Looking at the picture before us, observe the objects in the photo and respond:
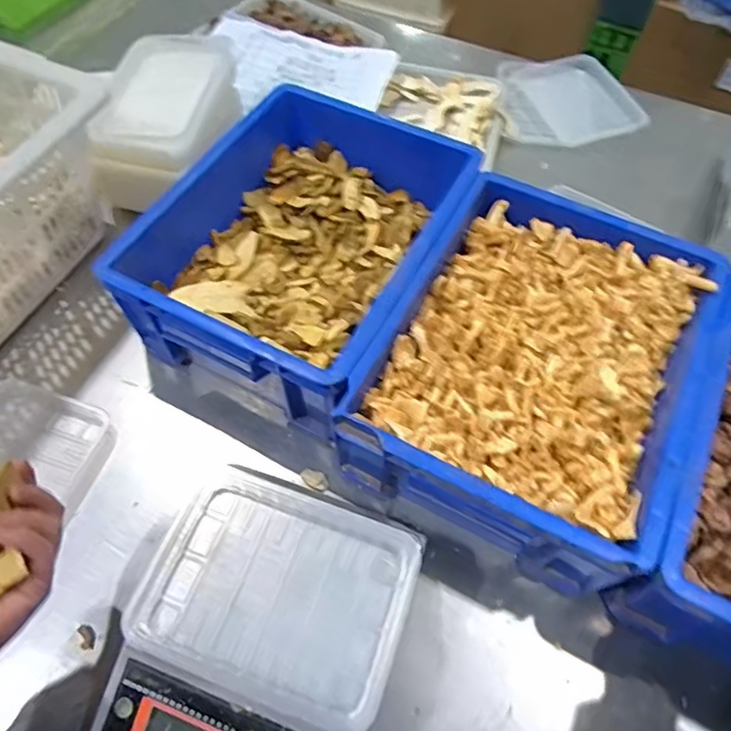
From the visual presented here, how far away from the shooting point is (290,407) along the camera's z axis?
57.2 cm

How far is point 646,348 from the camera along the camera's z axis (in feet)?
1.83

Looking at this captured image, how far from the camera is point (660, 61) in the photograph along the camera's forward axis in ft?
5.30

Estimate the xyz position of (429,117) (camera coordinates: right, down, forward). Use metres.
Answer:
(0.091, -0.353, 0.819)

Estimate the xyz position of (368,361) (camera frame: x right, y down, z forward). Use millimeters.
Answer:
(2, -3, 490)

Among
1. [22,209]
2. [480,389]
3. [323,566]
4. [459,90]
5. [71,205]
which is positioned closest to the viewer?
[323,566]

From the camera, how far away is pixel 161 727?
41.3cm

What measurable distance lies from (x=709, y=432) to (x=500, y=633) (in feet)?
0.80

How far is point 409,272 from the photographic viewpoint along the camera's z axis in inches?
21.07

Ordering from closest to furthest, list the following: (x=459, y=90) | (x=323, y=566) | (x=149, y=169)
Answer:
1. (x=323, y=566)
2. (x=149, y=169)
3. (x=459, y=90)

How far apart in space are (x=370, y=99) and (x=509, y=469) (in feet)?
1.88

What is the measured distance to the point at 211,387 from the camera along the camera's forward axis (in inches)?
23.86

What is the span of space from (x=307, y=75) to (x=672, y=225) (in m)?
0.55

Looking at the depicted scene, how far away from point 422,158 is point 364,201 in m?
0.08

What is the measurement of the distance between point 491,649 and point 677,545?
0.18 meters

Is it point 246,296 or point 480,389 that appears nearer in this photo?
point 480,389

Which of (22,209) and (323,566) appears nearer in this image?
(323,566)

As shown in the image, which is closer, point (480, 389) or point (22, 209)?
point (480, 389)

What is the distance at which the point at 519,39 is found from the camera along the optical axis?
5.404 feet

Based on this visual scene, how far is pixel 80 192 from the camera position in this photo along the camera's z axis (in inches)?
25.44

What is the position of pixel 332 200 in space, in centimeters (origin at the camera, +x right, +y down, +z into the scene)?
(-4.0, -19.6, 68.0)

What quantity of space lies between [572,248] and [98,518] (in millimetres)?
544

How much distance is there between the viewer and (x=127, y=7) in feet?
3.07
